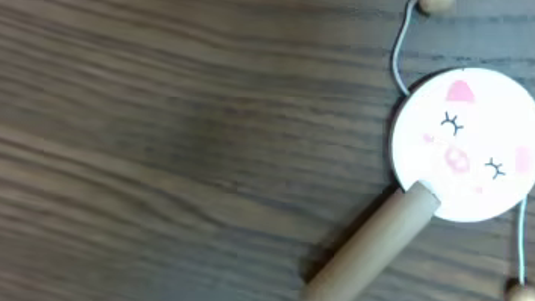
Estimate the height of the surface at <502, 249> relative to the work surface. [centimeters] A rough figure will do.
0 cm
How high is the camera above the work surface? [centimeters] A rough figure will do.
17 cm
